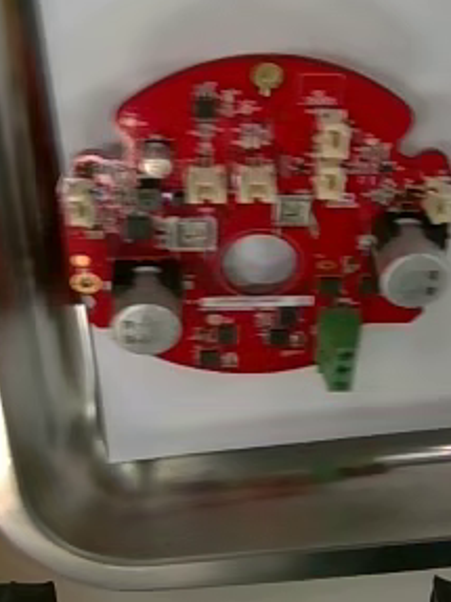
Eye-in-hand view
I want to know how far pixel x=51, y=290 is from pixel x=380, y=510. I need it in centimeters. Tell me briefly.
That's roughly 10.5 cm.
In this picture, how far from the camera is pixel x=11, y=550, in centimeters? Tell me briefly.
Close to 25.6 cm.
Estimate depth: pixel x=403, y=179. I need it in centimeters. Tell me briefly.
Close to 18.6 cm.
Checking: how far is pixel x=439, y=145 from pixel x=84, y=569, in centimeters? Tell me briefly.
14.0 cm or so.
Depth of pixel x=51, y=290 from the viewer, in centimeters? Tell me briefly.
20.4 cm.
